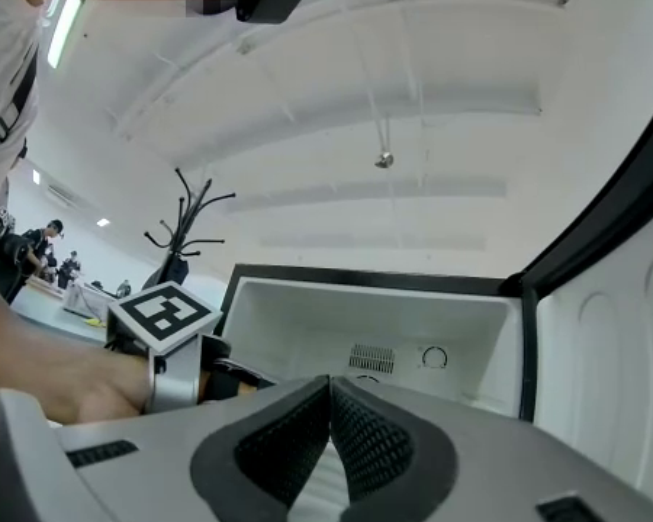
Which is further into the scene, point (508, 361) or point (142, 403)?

point (508, 361)

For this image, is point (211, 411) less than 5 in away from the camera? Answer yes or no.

yes

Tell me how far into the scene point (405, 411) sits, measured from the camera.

2.6 in

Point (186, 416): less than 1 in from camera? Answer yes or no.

no

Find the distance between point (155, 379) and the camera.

4.3 in

